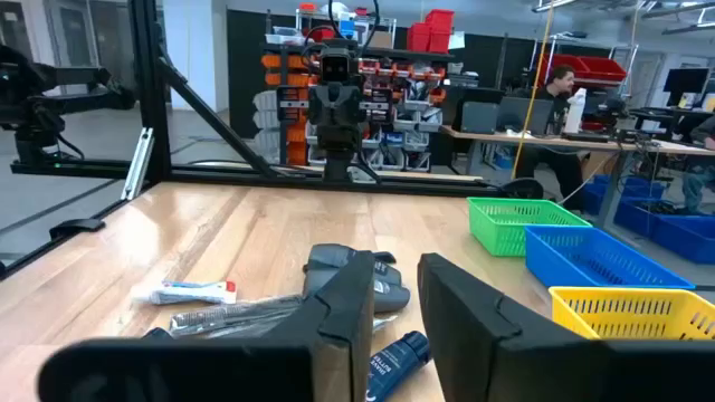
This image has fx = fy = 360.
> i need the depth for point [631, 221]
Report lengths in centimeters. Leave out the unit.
277.9
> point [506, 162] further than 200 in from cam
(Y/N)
N
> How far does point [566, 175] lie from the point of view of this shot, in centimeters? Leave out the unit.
261.2
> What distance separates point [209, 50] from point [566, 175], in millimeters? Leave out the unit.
3340
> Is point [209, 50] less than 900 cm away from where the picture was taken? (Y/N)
Y
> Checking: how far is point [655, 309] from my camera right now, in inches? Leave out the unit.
14.0
